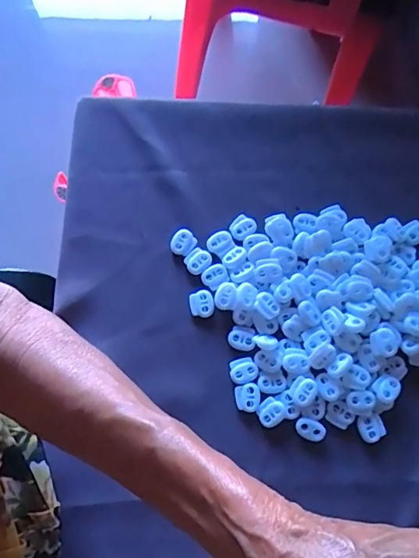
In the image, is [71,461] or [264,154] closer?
[71,461]

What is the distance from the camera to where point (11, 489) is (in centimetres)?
32.4

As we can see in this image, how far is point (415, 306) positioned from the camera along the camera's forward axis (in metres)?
0.38

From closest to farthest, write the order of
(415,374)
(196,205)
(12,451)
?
1. (12,451)
2. (415,374)
3. (196,205)

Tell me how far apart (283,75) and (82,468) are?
1.03 metres

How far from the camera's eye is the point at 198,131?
1.430 feet

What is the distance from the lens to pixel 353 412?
0.37 meters

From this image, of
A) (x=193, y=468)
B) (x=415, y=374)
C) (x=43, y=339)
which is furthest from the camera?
(x=415, y=374)

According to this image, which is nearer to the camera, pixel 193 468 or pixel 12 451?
pixel 193 468

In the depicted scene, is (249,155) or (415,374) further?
(249,155)

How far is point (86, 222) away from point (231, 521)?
29.4 centimetres

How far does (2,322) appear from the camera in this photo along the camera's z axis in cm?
25.9

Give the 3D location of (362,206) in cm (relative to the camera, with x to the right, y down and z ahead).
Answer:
(13.1, -6.2, 41.9)

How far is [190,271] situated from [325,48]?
890mm

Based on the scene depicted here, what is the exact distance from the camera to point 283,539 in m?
0.17

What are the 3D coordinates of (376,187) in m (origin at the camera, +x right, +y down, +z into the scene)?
(0.145, -0.079, 0.425)

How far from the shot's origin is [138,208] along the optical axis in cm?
41.5

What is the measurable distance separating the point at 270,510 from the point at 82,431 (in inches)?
4.31

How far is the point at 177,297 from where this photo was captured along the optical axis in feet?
1.29

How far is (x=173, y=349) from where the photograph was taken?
15.07 inches

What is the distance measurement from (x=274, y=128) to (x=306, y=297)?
0.15 meters

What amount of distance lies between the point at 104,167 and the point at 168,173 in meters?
0.06

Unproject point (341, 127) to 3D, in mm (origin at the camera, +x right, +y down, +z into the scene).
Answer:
(116, -133, 430)
